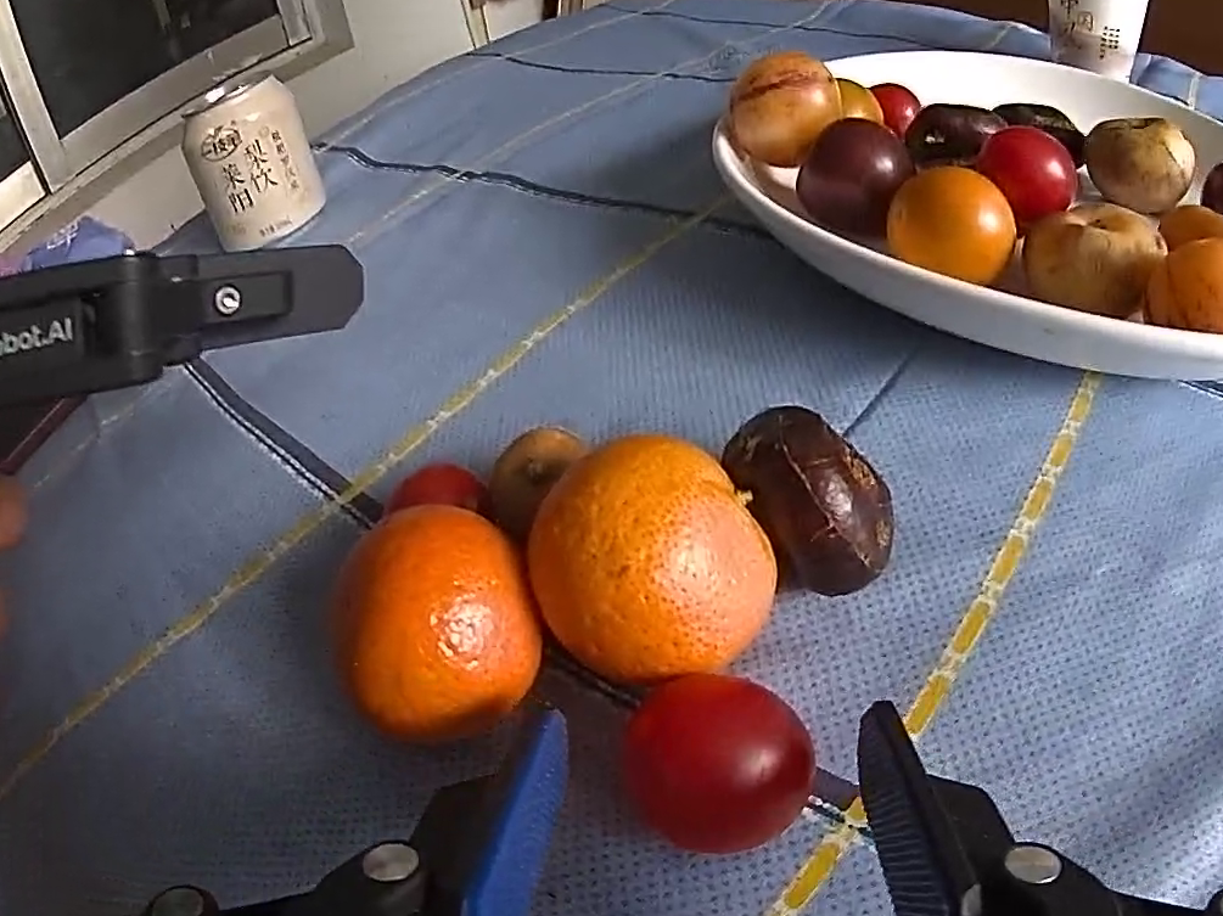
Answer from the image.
(1) Would the left-right distance between the dark brown fruit at (815, 500) and the small tan fruit at (536, 464) start shrinking if the dark brown fruit at (815, 500) rolled toward the right of the picture?
Solution: no
(2) If a hook dragged the dark brown fruit at (815, 500) horizontally until it reached the nearer side edge of the picture, would it move right or left?
Solution: right
(3) Scanning upward from the bottom edge of the image, which of the dark brown fruit at (815, 500) or the red fruit at (718, 762) do you hit first?
Solution: the red fruit
